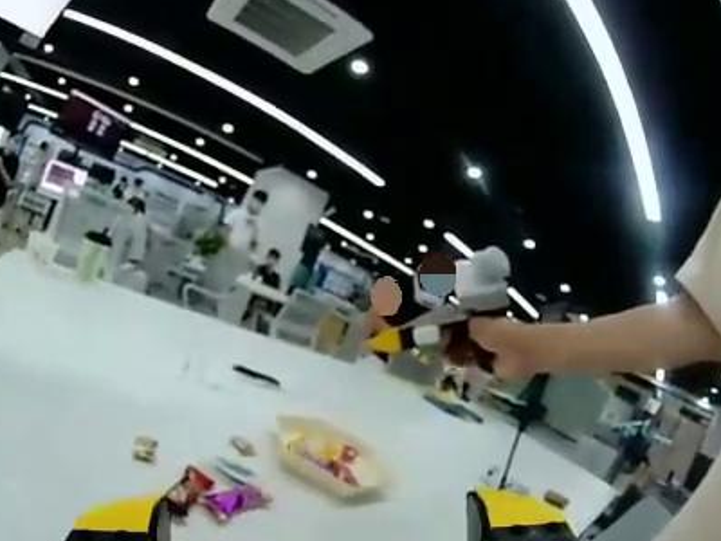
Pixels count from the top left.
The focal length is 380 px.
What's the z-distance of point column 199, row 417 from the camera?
0.50 metres
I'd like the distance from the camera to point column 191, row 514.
0.29 metres
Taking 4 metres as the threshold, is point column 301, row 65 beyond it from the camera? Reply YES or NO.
NO
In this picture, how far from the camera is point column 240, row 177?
5.22 metres
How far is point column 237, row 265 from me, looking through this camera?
2.83 metres
